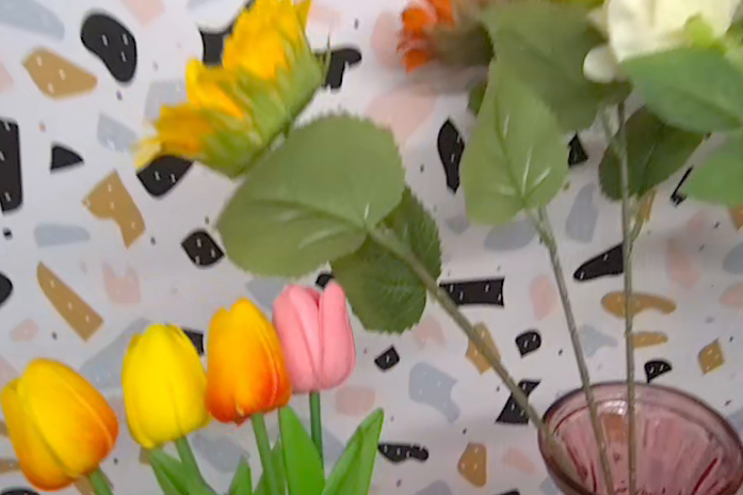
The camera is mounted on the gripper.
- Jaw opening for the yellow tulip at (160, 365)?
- About 3.0 centimeters.
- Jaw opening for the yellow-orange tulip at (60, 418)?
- About 4.1 centimeters.
